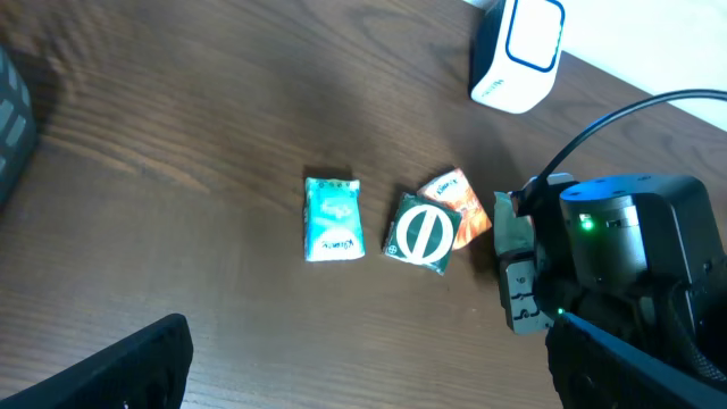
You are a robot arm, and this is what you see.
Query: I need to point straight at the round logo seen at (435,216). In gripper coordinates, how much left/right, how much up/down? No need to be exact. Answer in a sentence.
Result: Aligning the claw with the round logo seen at (435,216) in gripper coordinates takes 67 millimetres to the right and 96 millimetres down.
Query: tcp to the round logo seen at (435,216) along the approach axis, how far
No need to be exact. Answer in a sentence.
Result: The gripper's remaining advance to be level with the round logo seen at (435,216) is 248 millimetres.
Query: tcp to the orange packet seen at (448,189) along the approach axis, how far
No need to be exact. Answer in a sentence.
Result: The gripper's remaining advance to be level with the orange packet seen at (448,189) is 287 millimetres.
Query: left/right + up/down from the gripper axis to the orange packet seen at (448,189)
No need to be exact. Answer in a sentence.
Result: Aligning the claw with the orange packet seen at (448,189) in the gripper's frame takes 86 millimetres to the right and 84 millimetres down.
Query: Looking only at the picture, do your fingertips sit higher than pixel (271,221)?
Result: No.
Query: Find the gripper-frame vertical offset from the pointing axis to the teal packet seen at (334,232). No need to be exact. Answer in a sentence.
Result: The up/down offset of the teal packet seen at (334,232) from the tool axis, in the end effector's frame, is 95 millimetres down.
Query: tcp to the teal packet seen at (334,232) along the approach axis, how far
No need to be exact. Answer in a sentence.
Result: The gripper's remaining advance to be level with the teal packet seen at (334,232) is 215 millimetres.
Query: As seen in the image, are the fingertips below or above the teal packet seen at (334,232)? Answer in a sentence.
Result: In the image, the fingertips are below the teal packet seen at (334,232).
